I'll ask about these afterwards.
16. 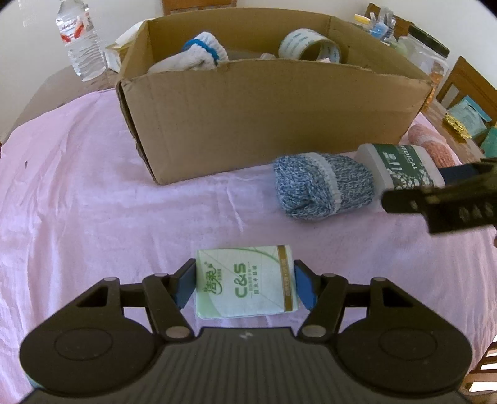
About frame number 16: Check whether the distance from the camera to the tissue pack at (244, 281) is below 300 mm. yes
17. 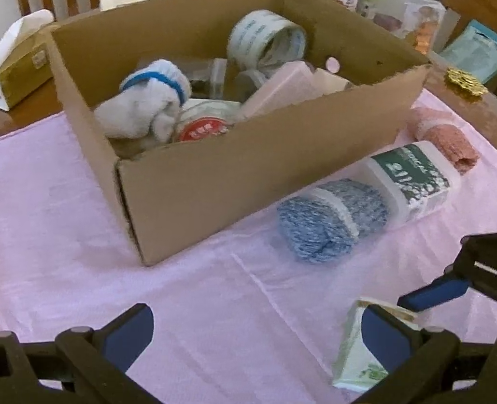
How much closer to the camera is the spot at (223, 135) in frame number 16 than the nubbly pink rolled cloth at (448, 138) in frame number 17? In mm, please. 169 mm
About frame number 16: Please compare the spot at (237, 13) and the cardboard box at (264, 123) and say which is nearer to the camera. the cardboard box at (264, 123)
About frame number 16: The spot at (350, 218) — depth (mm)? 189 mm
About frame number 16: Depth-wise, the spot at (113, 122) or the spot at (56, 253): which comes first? the spot at (56, 253)
